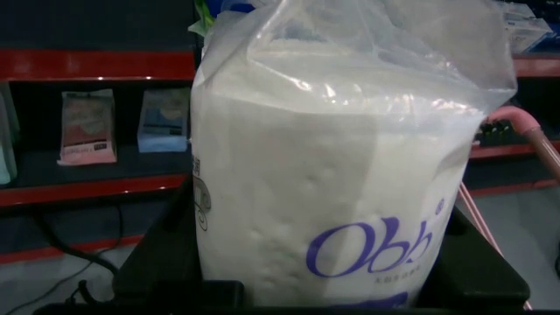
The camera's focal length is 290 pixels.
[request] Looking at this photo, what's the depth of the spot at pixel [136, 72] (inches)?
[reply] It's 15.6 in away.
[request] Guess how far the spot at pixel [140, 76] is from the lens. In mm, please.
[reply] Estimated at 402 mm.
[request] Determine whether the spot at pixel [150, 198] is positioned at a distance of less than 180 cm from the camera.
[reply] Yep.
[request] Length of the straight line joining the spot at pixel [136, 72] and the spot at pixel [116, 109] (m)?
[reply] Somewhere around 0.444 m.
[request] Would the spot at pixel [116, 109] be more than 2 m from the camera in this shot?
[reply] Nope.
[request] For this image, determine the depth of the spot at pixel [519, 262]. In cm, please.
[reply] Depth: 140.6 cm.
